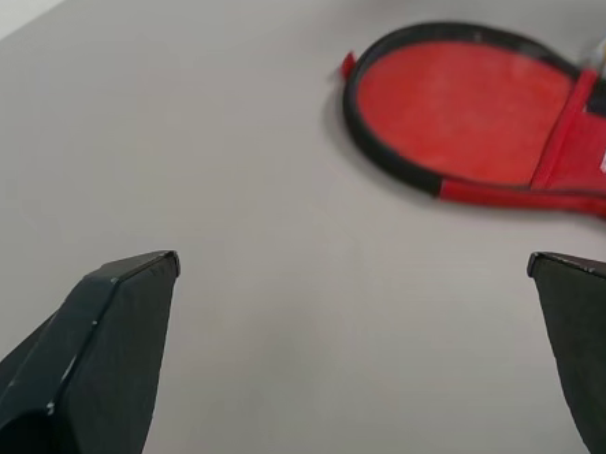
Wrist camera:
Checking: how far is pixel x=499, y=73 from pixel x=565, y=353?
A: 13 inches B: 25 inches
Answer: A
Looking at this photo, is pixel x=499, y=73 or pixel x=97, y=380 farther from where the picture was taken?
A: pixel x=499, y=73 B: pixel x=97, y=380
Answer: A
Compute the depth of pixel x=565, y=353 in camera coordinates.
A: 2 inches B: 4 inches C: 8 inches
Answer: B
How far apart are pixel x=587, y=378 and pixel x=443, y=200 in real space, point to point?
A: 17 inches B: 10 inches C: 3 inches D: 6 inches
Answer: B
Could you work out the distance between pixel x=575, y=304 and pixel x=577, y=235?
A: 19 inches B: 10 inches
Answer: B
I want to know how far pixel x=443, y=200 is from the camera.
A: 23 inches B: 13 inches
Answer: B
Is pixel x=575, y=304 more distant from the camera than 5.6 inches?
A: Yes B: No
Answer: B
